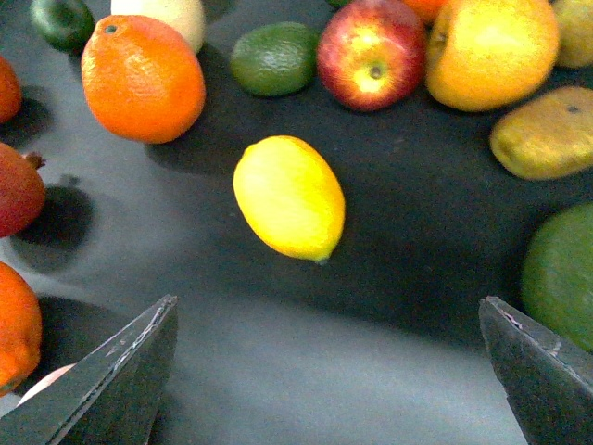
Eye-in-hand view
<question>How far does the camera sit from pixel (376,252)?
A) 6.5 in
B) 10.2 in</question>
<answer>B)</answer>
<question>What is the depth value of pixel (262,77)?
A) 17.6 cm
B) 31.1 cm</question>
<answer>B)</answer>
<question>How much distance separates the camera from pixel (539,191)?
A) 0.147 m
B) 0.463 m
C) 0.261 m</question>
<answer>C)</answer>
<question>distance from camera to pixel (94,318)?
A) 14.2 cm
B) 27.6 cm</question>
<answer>B)</answer>
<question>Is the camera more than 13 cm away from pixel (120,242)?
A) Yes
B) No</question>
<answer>A)</answer>
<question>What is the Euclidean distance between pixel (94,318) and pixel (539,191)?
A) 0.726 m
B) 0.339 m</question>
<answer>B)</answer>
